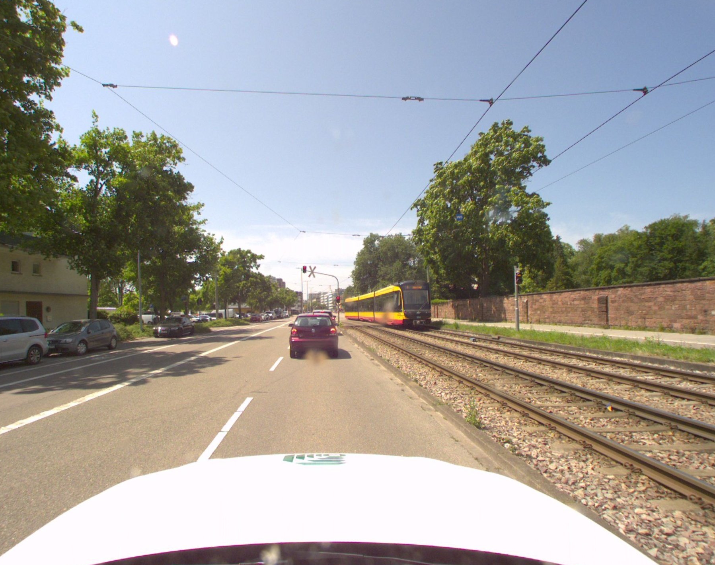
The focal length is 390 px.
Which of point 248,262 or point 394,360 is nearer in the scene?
point 394,360

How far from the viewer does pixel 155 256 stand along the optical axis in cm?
3216

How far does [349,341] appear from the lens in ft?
65.3

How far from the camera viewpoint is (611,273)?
8152cm

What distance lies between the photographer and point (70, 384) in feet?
25.1

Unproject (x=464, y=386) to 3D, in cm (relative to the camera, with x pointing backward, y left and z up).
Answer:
(-796, -207, -208)

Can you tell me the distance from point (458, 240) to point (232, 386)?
2797 cm

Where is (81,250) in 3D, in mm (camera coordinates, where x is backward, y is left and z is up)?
(-19894, 15482, 1808)

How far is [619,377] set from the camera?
852cm

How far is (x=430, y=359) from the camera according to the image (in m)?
12.2

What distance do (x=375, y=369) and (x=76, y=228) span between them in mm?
17875

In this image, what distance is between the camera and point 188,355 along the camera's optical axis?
13096mm

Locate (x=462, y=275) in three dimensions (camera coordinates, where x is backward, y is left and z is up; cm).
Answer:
(-3732, -939, 56)

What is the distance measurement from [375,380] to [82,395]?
5718mm

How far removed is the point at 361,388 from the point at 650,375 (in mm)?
6672

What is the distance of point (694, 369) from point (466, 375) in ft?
15.8

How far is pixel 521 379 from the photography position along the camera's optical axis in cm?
889

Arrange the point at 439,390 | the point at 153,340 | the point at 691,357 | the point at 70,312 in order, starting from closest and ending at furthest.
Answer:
1. the point at 439,390
2. the point at 691,357
3. the point at 153,340
4. the point at 70,312

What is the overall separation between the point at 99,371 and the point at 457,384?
368 inches

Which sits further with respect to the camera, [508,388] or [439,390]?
[508,388]

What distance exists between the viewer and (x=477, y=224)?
1305 inches

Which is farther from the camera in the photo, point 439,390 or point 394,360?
point 394,360

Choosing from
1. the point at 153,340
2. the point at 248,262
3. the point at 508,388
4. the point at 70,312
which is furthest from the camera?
the point at 248,262
